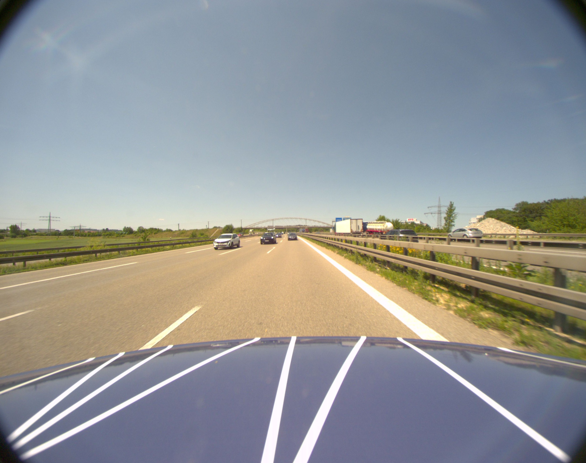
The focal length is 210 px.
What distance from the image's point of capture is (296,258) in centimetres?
1312

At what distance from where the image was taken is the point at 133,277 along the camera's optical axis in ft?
28.7

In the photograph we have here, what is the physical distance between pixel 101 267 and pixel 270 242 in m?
17.8

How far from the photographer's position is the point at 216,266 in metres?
10.8

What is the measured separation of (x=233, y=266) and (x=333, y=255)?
645 centimetres

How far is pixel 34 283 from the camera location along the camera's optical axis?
26.6 feet

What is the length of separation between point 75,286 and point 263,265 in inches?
277

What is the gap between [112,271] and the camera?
33.7ft

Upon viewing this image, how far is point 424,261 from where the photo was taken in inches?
363

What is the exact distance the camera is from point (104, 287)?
277 inches

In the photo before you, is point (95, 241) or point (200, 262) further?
point (95, 241)

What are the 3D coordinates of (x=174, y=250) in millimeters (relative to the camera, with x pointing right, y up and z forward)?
(-13674, -1866, 23474)

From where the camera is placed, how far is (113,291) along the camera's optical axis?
6470mm

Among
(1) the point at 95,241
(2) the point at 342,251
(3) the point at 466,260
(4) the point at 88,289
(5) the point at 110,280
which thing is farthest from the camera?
(1) the point at 95,241

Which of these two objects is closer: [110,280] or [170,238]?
[110,280]

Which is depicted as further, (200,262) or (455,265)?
(200,262)

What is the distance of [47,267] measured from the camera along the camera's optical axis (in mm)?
11784

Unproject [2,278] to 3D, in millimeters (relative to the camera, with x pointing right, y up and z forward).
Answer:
(-13549, -2059, 9567)

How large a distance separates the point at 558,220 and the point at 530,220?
3901 mm

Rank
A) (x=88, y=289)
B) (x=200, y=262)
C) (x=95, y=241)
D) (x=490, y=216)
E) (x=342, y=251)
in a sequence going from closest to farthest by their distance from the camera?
1. (x=88, y=289)
2. (x=200, y=262)
3. (x=342, y=251)
4. (x=95, y=241)
5. (x=490, y=216)

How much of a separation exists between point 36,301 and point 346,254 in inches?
487

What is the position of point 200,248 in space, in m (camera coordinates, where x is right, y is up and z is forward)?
(-11.04, -1.78, 24.33)

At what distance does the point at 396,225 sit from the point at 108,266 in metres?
37.2
